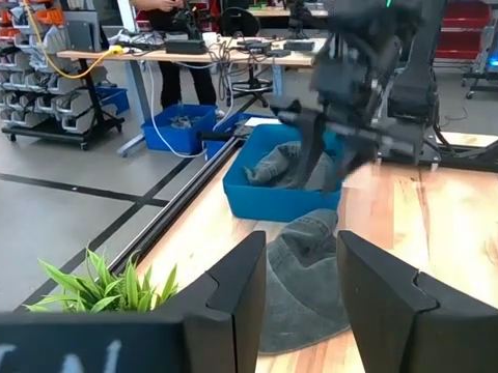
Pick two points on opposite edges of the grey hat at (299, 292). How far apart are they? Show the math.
True size ≈ 15.0 cm
Endpoints: (292, 222), (305, 346)
Size in pixels = sqrt((305 - 292)^2 + (346 - 222)^2) = 125 px
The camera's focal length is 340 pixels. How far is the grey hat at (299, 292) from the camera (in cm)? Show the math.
Depth = focal length * true size / size in pixels = 340 * 15.0 / 125 = 40.8 cm
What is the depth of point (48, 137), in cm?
275.6
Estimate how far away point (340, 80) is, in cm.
34.3
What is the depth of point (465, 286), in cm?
42.0
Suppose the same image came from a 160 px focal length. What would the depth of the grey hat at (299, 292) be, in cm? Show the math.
Depth = focal length * true size / size in pixels = 160 * 15.0 / 125 = 19.2 cm
